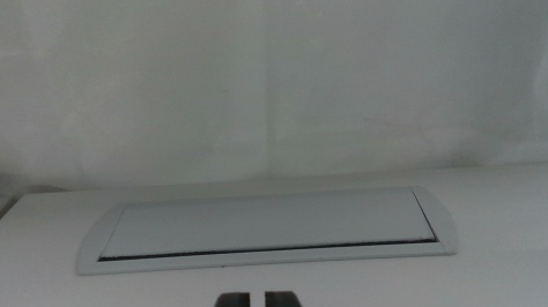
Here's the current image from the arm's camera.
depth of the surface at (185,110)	0.561 m.
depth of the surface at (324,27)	0.517 m.
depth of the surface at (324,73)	0.542 m.
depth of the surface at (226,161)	0.591 m.
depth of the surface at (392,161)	0.596 m.
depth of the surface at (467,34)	0.532 m.
